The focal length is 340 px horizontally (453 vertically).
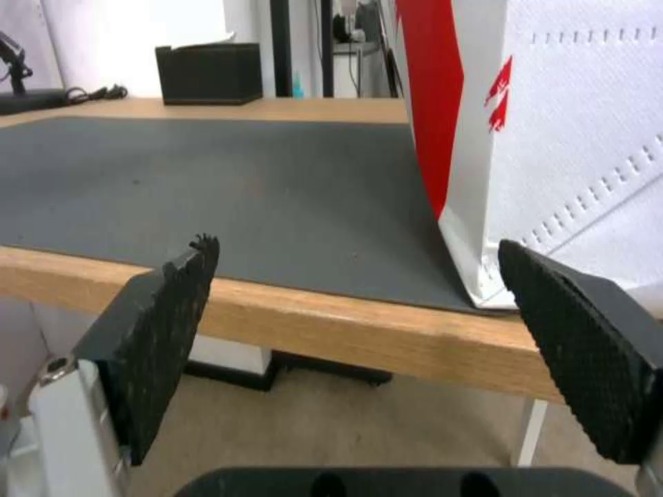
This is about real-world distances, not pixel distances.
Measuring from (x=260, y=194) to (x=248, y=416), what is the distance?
3.049ft

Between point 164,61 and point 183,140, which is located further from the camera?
point 164,61

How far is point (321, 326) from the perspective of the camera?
0.20 metres

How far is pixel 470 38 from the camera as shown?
6.19 inches

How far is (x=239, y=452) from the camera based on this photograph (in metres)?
1.04

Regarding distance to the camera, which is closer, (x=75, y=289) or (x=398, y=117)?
(x=75, y=289)

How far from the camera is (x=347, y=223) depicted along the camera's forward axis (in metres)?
0.29

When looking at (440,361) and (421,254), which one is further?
(421,254)

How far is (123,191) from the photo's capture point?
14.32 inches

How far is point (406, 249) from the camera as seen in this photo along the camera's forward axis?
252 mm

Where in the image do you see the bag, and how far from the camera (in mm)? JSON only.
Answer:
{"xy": [573, 117], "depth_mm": 150}

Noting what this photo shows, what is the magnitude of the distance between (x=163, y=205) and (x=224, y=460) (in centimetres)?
88.2

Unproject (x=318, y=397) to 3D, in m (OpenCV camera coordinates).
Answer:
(-0.041, 0.393, 1.171)

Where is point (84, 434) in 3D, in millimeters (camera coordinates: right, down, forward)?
(-46, 27, 63)

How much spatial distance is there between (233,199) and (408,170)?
19.9cm

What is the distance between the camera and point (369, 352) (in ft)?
0.66

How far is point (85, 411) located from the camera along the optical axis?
0.214ft

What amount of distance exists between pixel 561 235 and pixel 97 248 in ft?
1.08
